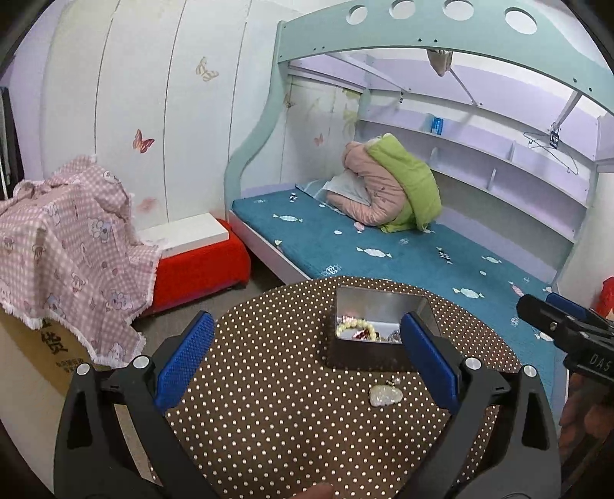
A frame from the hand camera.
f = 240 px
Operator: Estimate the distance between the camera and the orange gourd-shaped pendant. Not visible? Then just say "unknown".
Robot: unknown
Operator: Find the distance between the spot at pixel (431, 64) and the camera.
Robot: 596mm
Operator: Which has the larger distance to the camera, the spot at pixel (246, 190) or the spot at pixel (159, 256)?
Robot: the spot at pixel (246, 190)
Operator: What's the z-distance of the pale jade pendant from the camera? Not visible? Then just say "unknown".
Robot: 236mm
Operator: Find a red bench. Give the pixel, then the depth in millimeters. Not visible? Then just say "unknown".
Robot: (195, 265), 1079mm
